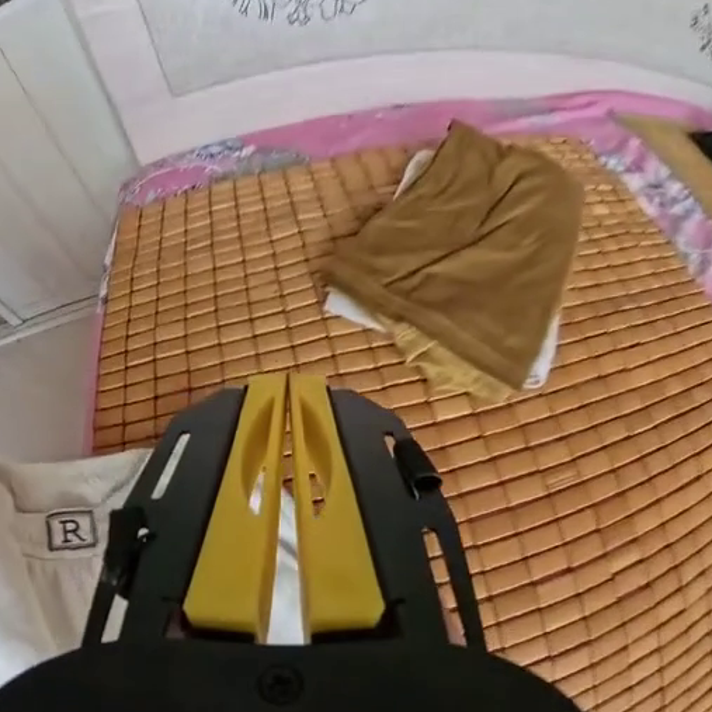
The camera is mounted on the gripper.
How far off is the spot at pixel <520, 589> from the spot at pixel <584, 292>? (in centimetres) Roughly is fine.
38 cm
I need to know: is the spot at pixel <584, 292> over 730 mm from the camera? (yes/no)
no
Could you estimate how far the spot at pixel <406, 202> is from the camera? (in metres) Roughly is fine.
0.52 m
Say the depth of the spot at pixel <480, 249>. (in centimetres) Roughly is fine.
49 cm
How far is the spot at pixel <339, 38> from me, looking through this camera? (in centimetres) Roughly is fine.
58 cm
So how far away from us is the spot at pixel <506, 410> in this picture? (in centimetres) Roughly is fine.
43 cm
